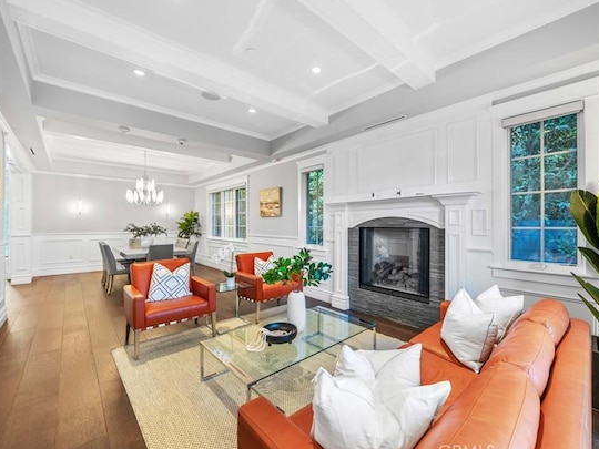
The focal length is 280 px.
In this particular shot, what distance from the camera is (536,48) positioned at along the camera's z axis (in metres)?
2.16

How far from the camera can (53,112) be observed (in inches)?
127

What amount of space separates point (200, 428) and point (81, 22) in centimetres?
293

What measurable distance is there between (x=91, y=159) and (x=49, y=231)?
1.98 m

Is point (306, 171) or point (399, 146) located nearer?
point (399, 146)

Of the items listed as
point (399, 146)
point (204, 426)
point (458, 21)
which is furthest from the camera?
point (399, 146)

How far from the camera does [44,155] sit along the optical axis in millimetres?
5372

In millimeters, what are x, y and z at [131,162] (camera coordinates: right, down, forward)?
(-4267, -1590, 7468)

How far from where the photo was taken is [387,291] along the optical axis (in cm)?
366

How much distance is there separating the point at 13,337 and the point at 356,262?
406 cm

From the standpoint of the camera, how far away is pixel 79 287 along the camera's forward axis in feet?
18.4

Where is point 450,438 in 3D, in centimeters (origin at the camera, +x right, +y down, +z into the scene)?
(37, 52, 67)

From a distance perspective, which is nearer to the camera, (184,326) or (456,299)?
(456,299)

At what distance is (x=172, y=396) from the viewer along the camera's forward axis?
6.96 ft

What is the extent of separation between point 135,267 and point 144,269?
0.09 meters

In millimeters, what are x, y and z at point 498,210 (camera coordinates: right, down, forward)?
(1954, -141, 2668)

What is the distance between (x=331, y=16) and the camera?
191cm

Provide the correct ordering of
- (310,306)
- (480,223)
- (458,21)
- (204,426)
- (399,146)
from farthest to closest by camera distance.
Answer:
(310,306) > (399,146) > (480,223) > (458,21) > (204,426)

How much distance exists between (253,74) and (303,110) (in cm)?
81

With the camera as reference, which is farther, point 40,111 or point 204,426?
point 40,111

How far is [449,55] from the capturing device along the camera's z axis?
2.57 meters

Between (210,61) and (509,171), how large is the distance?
307cm

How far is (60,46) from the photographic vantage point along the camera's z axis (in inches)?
101
